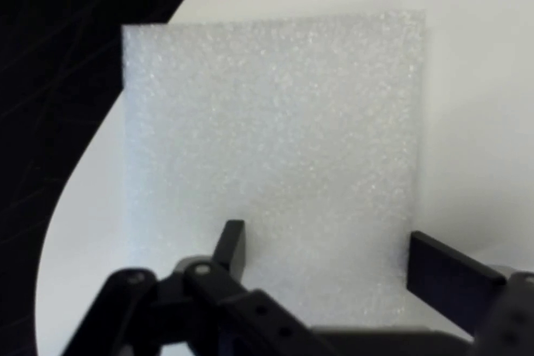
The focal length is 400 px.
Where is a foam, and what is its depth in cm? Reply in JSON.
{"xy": [273, 104], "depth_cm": 15.4}
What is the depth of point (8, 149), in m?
1.085
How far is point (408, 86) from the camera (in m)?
0.143
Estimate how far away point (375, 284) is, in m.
0.158
